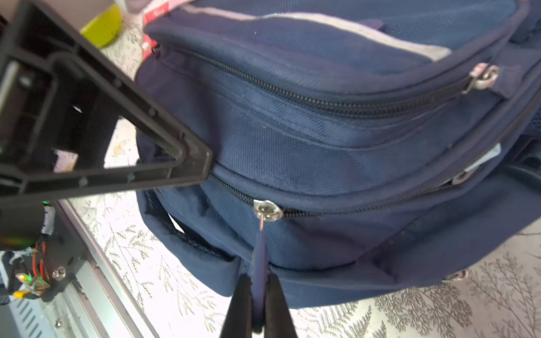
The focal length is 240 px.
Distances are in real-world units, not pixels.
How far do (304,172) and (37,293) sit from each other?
367mm

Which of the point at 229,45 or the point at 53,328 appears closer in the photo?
the point at 229,45

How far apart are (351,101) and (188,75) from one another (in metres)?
0.093

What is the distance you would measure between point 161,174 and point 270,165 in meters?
0.048

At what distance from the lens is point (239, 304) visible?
0.256 feet

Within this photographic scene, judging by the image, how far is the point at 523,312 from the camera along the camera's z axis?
19.3 cm

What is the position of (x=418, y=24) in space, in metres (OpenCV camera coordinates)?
(0.082, -0.075, 0.132)

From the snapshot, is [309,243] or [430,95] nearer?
[430,95]

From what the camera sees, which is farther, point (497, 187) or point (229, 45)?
point (497, 187)

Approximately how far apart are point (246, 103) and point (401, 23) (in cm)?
10.0

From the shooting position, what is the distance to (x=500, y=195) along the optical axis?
0.176m

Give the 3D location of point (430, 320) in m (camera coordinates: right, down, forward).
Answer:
(0.125, 0.112, 0.205)

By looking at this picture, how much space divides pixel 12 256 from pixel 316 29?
44.4cm

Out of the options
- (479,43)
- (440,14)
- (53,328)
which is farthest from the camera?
(53,328)

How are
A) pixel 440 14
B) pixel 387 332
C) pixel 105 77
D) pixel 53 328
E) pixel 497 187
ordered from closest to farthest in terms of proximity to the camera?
pixel 105 77 < pixel 440 14 < pixel 497 187 < pixel 387 332 < pixel 53 328

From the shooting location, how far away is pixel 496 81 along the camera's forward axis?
11.2cm

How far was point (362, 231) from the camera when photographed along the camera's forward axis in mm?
135

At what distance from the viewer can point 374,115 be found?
0.328 feet

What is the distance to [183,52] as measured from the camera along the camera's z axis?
0.425 ft

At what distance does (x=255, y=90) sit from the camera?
0.112 meters

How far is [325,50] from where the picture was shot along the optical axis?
0.382 feet

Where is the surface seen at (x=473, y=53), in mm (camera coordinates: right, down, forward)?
(89, -48, 107)

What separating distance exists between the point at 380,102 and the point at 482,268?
7.60 inches
